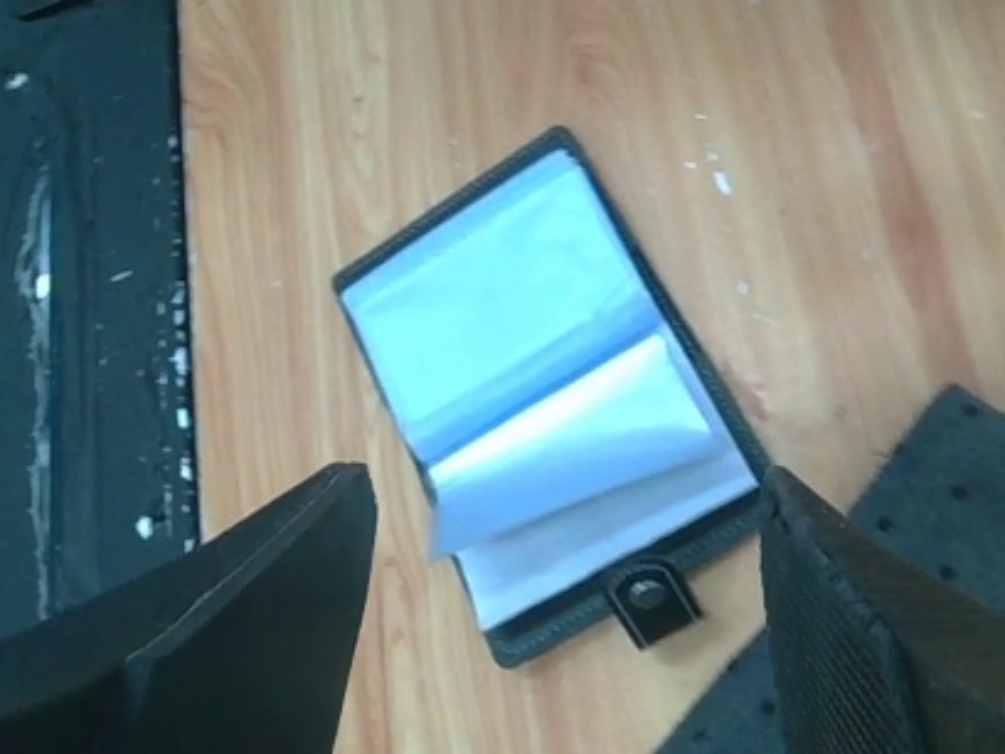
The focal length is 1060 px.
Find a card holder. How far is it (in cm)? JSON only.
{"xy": [557, 402], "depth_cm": 34.7}
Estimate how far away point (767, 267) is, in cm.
34.6
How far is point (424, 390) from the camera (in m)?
0.360
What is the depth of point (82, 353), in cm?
42.2
